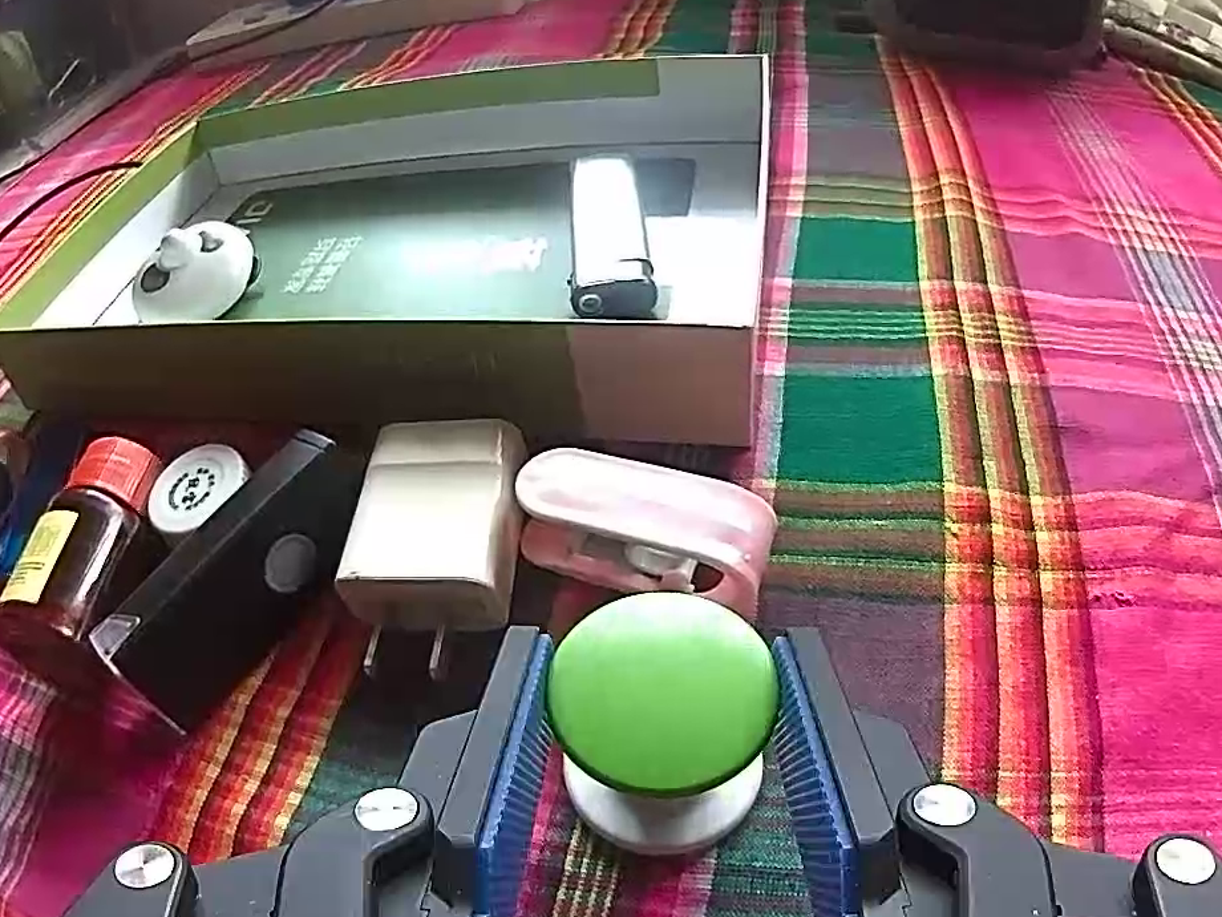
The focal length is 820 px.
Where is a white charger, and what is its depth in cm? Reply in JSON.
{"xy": [435, 540], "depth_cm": 14.9}
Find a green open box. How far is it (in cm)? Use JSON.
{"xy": [395, 367], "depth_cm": 18.0}
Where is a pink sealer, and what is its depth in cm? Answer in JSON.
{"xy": [647, 533], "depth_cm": 14.3}
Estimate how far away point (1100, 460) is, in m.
0.171
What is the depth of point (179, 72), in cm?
49.8
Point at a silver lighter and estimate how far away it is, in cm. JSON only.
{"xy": [614, 241], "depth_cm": 22.4}
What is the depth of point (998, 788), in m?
0.124
